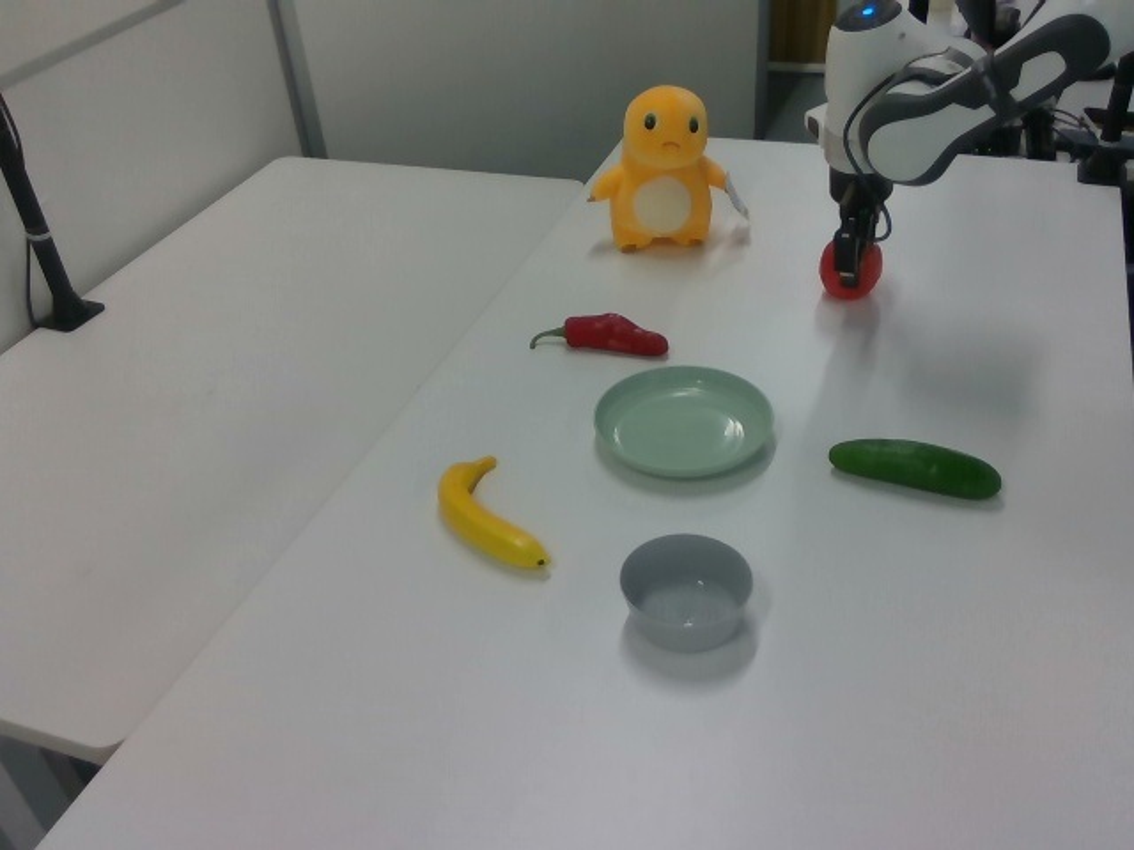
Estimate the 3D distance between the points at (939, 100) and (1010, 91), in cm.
6.6
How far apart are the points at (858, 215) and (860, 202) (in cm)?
1.8
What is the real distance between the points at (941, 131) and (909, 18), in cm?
15.7
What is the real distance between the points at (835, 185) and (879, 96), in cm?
14.1
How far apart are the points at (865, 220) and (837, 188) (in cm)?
6.1
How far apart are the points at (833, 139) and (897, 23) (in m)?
0.149
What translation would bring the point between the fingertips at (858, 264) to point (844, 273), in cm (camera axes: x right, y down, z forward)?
-3.0, 1.8, -4.4
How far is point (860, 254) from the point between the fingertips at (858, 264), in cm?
7.1
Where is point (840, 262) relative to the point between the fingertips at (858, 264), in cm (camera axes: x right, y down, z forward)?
-4.1, 0.8, -7.1
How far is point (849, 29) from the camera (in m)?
1.137
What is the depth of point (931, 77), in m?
1.101
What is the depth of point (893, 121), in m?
1.082
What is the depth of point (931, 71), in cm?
110.7
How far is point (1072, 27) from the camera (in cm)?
95.1
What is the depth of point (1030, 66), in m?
0.985
